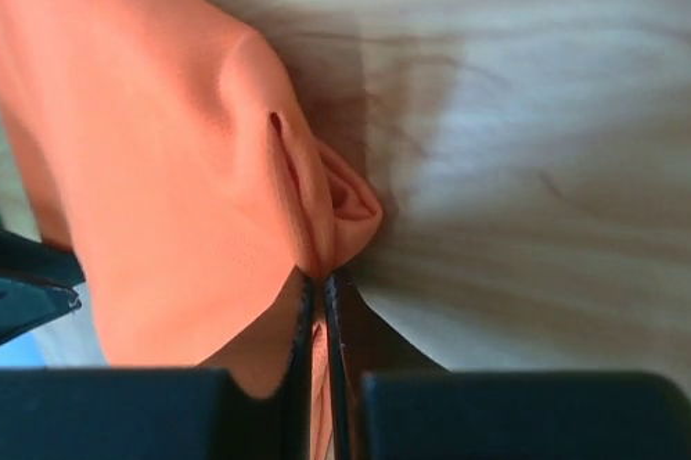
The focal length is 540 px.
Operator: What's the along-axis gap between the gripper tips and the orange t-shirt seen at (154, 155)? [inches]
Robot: It's 2.2 inches.
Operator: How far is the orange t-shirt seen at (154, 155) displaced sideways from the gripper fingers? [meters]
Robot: Maybe 0.060 meters to the left.
